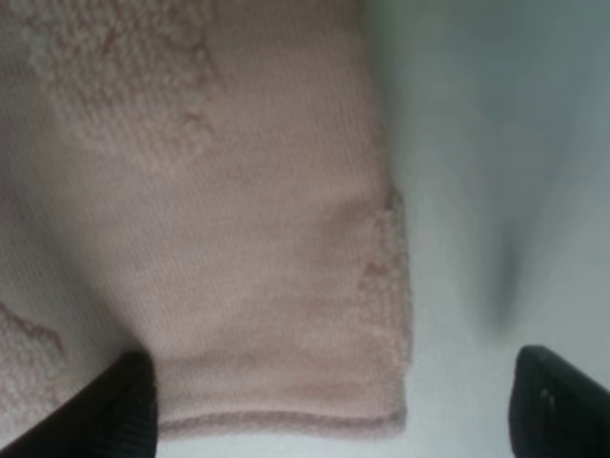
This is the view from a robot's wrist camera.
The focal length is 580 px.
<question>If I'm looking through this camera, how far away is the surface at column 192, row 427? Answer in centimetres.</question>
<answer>13.1 centimetres</answer>
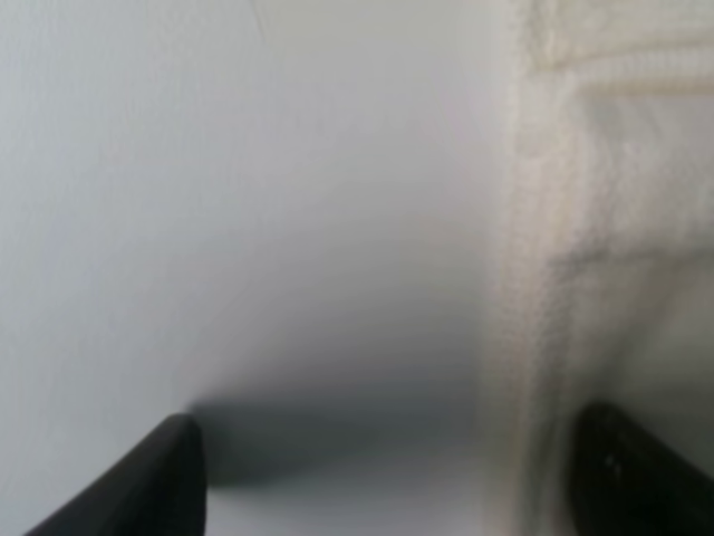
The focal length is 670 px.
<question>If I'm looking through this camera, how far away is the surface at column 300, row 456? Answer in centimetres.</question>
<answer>12.9 centimetres</answer>
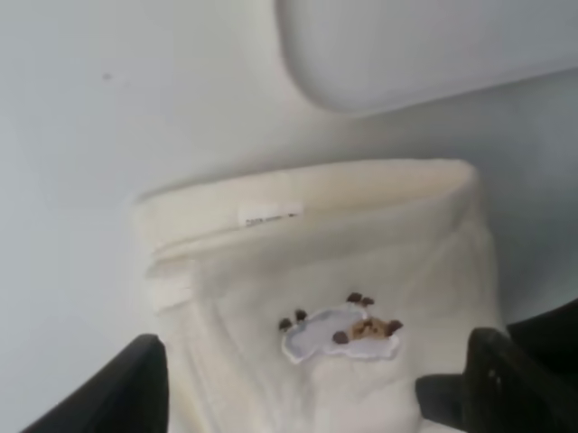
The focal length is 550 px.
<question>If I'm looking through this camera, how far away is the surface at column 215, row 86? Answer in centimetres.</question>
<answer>22.0 centimetres</answer>
